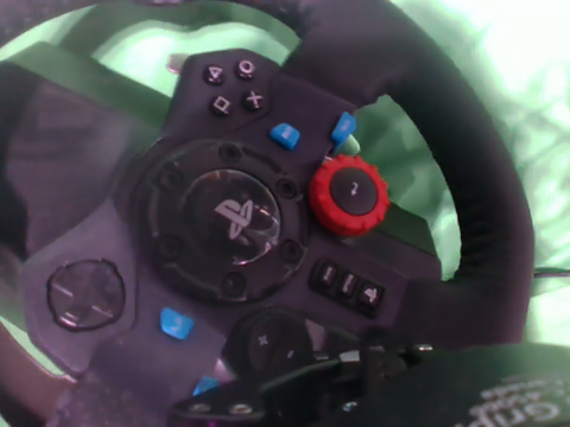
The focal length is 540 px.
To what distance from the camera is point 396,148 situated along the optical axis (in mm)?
372

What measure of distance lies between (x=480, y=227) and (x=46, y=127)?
21.5 centimetres

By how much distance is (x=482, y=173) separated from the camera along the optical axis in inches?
9.61

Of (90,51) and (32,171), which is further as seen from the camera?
(90,51)

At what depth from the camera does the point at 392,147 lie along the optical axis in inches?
14.64

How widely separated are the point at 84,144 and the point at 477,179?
19.3 centimetres

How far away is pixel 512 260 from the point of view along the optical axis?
9.22 inches

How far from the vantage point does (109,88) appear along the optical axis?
31.1 centimetres

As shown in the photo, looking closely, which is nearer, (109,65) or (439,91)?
(439,91)

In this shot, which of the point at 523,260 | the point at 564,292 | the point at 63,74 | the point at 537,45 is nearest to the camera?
the point at 523,260

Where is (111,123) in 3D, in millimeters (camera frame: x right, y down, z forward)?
(-91, -47, 284)

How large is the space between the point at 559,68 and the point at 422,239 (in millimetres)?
147

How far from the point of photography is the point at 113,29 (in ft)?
1.119

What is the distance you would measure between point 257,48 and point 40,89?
134 mm

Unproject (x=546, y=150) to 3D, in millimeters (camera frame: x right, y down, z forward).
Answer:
(182, -44, 373)

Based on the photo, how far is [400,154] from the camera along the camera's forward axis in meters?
0.374

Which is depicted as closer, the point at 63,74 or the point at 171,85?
the point at 63,74

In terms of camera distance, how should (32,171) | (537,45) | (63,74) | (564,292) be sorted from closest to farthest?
(32,171), (63,74), (537,45), (564,292)

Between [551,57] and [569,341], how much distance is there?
0.229 meters

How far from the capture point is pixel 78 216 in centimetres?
26.1

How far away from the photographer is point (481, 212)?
9.53 inches

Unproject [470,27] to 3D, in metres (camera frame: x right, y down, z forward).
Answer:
(0.118, -0.118, 0.341)

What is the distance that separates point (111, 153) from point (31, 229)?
53mm
